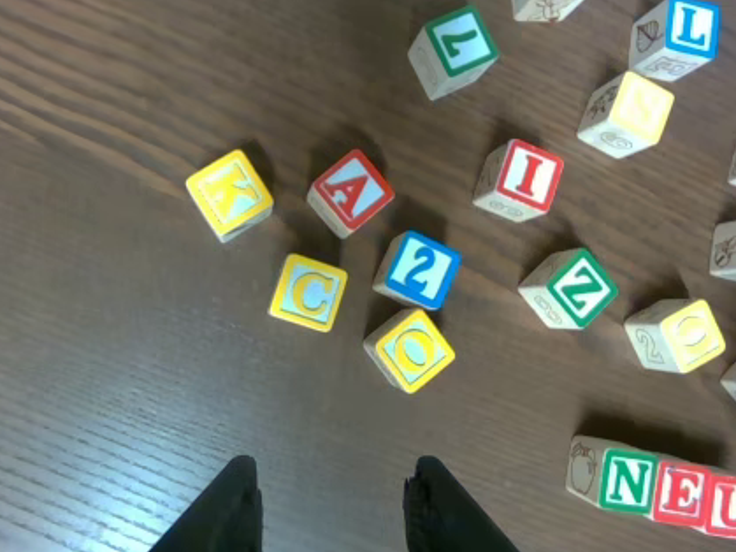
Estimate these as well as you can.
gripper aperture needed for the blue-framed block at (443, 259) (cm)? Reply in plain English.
Looks like 3.1 cm.
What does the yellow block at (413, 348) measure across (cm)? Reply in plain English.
I'd estimate 2.9 cm.
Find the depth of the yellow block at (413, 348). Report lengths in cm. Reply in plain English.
About 26.9 cm.
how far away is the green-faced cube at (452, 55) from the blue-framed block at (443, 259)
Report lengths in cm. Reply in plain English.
Somewhere around 10.0 cm.
